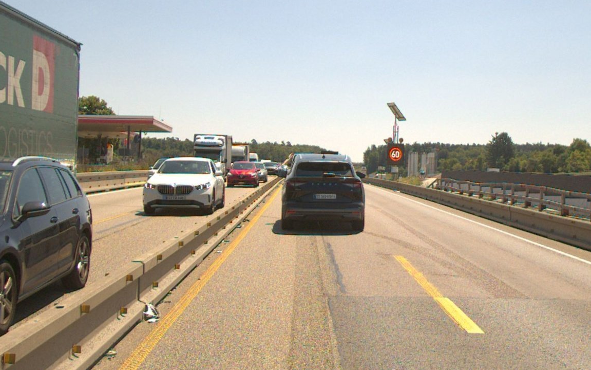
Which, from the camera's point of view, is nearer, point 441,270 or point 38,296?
point 38,296

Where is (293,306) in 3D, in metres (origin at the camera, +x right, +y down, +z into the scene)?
(-0.01, 1.20, 8.69)

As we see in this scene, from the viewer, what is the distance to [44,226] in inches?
321

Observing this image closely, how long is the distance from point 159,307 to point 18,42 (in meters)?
8.56

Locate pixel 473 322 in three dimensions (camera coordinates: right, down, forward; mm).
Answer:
(1706, 1259, 7931)

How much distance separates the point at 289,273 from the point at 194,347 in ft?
14.9

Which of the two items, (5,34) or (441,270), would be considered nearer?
(441,270)

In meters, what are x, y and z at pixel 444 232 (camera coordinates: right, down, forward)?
(3.27, 0.99, 18.11)

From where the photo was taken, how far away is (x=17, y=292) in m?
7.54

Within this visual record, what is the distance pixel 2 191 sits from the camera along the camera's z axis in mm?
10064

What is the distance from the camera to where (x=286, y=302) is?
29.4ft

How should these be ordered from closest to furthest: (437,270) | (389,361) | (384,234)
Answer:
(389,361) < (437,270) < (384,234)

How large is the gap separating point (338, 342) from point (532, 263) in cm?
668

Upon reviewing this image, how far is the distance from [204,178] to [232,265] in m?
11.5

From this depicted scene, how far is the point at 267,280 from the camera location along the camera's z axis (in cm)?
1058

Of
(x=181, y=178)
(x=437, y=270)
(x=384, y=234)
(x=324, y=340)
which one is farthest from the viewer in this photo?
(x=181, y=178)

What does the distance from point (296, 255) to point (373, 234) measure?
4176mm

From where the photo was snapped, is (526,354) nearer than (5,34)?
Yes

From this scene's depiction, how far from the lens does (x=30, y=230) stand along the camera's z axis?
7.79m

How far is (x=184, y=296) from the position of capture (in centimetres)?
938

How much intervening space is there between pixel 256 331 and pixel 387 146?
192 ft

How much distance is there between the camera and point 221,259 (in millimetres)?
12902

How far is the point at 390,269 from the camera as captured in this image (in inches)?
470
